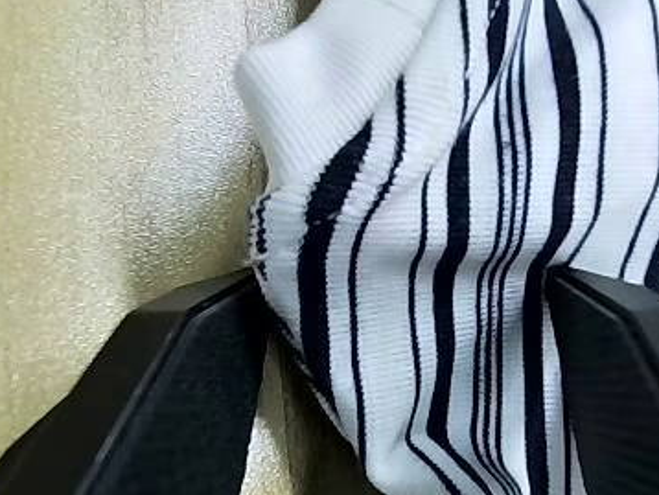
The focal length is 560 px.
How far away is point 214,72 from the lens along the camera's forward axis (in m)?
0.116

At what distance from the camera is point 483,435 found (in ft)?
0.306

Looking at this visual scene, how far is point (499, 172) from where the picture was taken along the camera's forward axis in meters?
0.088

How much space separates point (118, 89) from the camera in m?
0.108

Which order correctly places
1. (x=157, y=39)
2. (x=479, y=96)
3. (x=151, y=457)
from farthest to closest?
(x=157, y=39)
(x=479, y=96)
(x=151, y=457)

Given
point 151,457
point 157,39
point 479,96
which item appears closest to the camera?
point 151,457

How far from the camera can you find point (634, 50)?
96 millimetres

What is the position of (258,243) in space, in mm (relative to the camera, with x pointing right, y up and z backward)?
(-10, 1, -85)

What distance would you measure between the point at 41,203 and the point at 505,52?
79 mm

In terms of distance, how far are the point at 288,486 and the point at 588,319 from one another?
56 mm

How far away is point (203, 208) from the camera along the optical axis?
0.104 m

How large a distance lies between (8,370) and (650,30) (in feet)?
0.400

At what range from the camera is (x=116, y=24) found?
0.113 meters

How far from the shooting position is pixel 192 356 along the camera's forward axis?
7.4 centimetres

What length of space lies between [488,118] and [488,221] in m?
0.017

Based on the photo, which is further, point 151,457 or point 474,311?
point 474,311

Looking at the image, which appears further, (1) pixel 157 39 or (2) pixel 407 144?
(1) pixel 157 39

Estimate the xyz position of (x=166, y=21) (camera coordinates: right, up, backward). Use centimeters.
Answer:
(-3.1, 4.4, -11.7)

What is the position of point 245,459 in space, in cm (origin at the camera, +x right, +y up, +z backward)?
(-1.3, -3.3, -9.1)

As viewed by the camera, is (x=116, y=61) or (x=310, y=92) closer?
(x=310, y=92)

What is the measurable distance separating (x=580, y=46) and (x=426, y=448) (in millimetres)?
76

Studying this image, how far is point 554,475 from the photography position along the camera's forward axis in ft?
0.308

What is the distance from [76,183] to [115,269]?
1.6 centimetres
